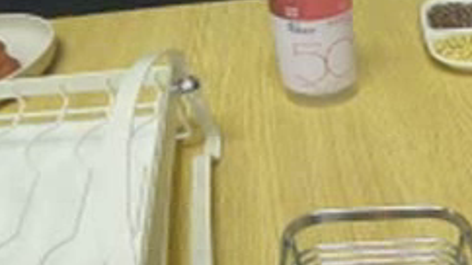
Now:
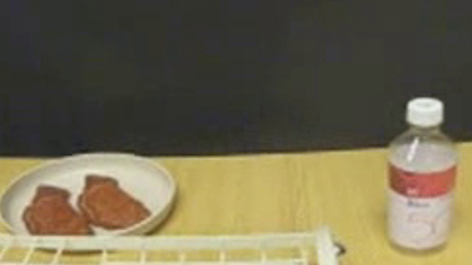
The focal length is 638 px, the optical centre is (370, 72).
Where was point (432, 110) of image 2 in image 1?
out of view
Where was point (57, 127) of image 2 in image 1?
out of view
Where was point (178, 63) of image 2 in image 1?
out of view
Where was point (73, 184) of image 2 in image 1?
out of view
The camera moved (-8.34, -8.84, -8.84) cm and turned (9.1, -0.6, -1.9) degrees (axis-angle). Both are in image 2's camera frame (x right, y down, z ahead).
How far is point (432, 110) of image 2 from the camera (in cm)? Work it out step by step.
Match in image 1: out of view, so can't triangulate
Depth ≈ 51.5 cm
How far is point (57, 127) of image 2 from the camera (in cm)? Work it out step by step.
Match in image 1: out of view, so can't triangulate
Depth ≈ 79.6 cm
